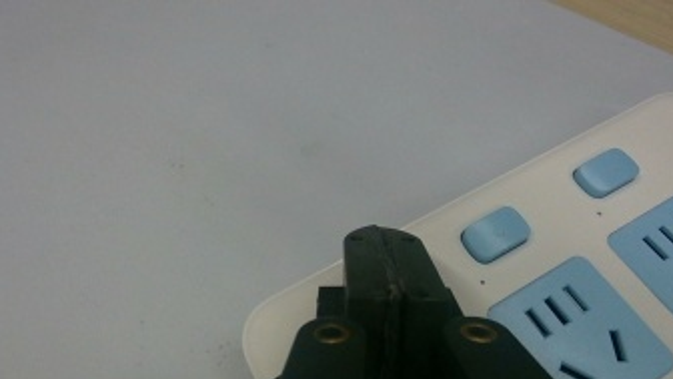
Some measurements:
camera to the small blue button distance pls
Report lengths in cm.
Answer:
roughly 11.7 cm
camera to the power strip distance pls
Report lengths in cm.
Answer:
roughly 12.4 cm
camera to the blue socket faces distance pls
Report lengths in cm.
Answer:
roughly 10.6 cm
Quick check: width of the small blue button (cm)?
Answer:
roughly 1.2 cm
